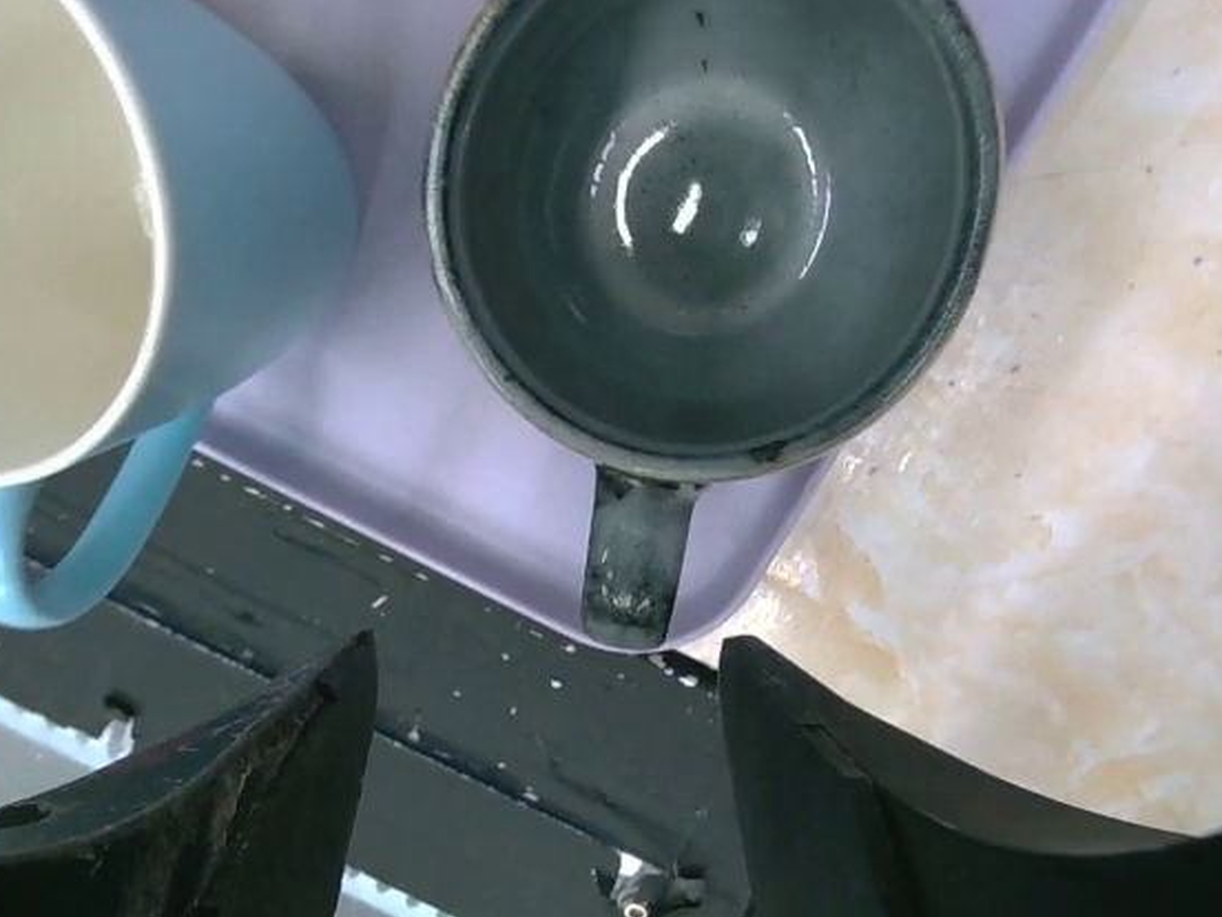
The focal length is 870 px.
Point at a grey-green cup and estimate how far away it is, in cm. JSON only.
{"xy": [716, 218], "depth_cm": 19.2}
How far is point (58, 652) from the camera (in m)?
0.27
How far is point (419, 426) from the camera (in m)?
0.23
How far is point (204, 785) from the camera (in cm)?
8.3
